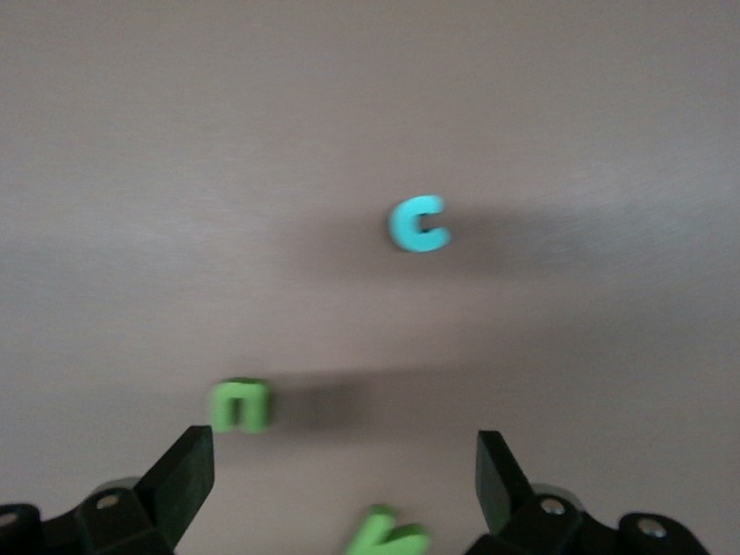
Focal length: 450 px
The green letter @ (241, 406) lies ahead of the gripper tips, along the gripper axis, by 5 centimeters.
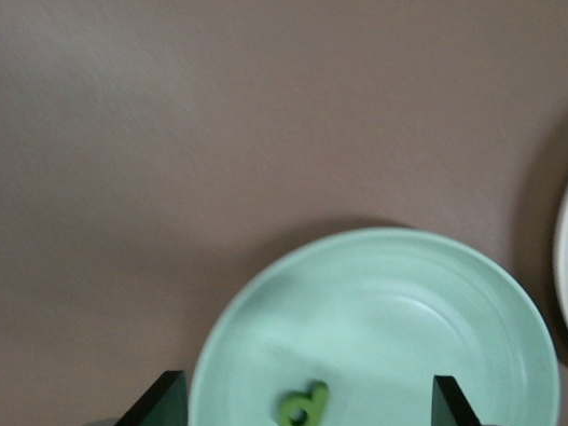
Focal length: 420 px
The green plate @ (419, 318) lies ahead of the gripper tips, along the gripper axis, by 7 centimeters.
